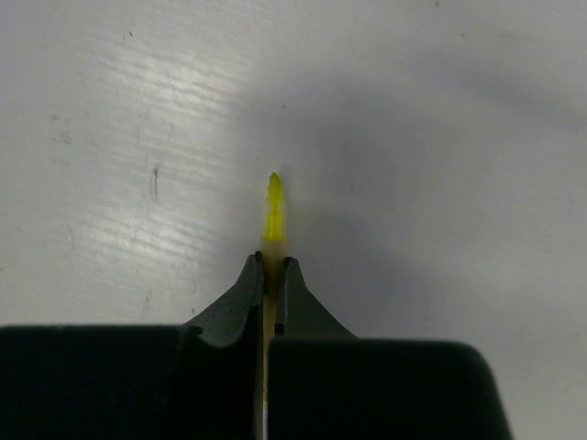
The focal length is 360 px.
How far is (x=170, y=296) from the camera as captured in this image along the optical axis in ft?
0.517

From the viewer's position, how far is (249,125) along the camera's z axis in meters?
0.141

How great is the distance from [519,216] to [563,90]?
2.15 inches

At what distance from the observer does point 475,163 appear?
5.99 inches

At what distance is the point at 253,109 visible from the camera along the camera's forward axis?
140 mm

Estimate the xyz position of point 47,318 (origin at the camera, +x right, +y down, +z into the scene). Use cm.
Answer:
(-10.8, 4.2, 15.6)

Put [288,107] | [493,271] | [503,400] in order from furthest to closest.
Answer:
[503,400] → [493,271] → [288,107]

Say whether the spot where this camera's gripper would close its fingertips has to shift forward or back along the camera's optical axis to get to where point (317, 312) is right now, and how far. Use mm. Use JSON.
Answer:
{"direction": "back", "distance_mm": 58}

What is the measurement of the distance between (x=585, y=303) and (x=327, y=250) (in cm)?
13.3

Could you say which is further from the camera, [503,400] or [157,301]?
[503,400]

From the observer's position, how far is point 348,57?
0.449ft

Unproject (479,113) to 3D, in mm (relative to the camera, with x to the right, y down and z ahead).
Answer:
(77, -45, 146)

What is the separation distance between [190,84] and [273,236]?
67mm

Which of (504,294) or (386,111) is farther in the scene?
(504,294)

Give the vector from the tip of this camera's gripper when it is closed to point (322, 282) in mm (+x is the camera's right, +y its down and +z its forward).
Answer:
(19, 9, 12)

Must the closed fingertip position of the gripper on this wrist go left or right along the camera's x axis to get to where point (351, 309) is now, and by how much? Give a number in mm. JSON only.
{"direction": "right", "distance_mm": 33}

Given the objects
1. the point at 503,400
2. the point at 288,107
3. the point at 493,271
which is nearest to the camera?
the point at 288,107

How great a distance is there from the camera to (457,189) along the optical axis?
0.507 ft

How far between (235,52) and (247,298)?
0.301 feet

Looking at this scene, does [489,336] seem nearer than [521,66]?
No

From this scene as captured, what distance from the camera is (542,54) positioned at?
142 millimetres

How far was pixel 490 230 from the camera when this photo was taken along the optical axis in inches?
6.33

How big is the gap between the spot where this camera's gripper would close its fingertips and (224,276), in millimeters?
26

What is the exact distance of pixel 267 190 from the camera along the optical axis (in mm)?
148

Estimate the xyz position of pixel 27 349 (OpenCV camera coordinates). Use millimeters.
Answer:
(-25, 12, 34)

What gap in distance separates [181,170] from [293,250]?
2.25 inches

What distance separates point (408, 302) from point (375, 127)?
8.2 centimetres
